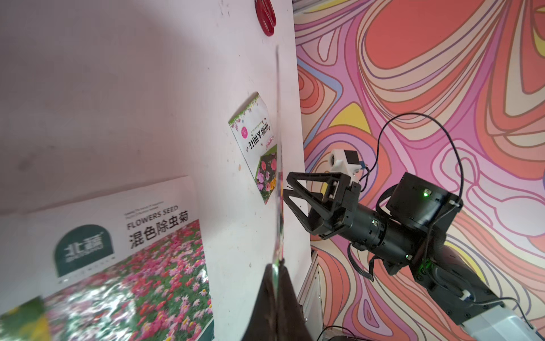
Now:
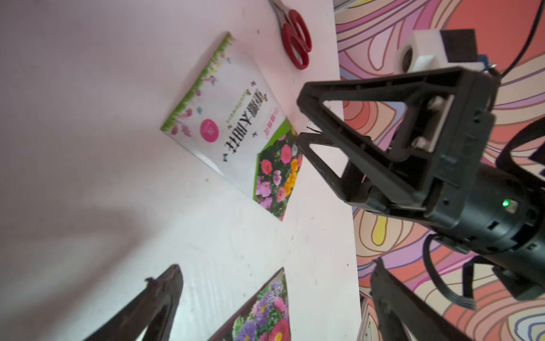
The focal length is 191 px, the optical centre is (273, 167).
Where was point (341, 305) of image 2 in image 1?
[294, 232]
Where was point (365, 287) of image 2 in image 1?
[315, 243]
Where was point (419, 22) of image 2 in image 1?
[351, 29]
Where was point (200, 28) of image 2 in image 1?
out of view
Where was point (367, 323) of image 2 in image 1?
[316, 268]
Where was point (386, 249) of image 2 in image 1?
hidden
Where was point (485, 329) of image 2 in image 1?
hidden
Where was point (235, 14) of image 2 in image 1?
out of view
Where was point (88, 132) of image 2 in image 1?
out of view
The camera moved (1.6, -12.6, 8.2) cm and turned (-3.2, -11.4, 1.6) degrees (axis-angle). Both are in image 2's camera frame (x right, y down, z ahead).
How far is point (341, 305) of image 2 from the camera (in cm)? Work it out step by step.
Same point in image 1: (294, 232)
Lens distortion: small, but non-square pixels can throw off triangulation
Depth ~ 36.0 cm
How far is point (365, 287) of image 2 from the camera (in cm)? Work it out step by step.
Same point in image 1: (315, 243)
Lens distortion: small, but non-square pixels can throw off triangulation
Depth ~ 53.4 cm
